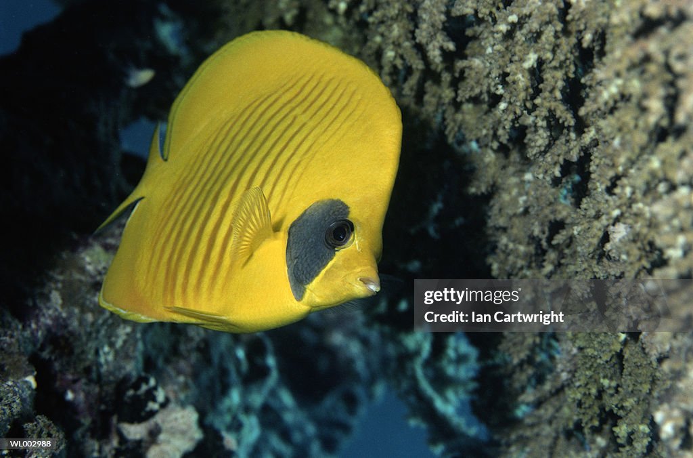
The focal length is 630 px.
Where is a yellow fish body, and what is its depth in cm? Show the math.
Position in the image: (261, 191)
Edge pixels: (162, 320), (361, 61)
Span in pixels = sqrt((361 - 162)^2 + (320 - 61)^2) = 327 px
True span ≈ 13.5 cm
Distance from the camera = focal length * true span / span in pixels = 630 * 13.5 / 327 = 26.0 cm
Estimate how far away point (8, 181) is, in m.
0.326
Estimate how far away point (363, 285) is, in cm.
22.8
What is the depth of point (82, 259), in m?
0.345
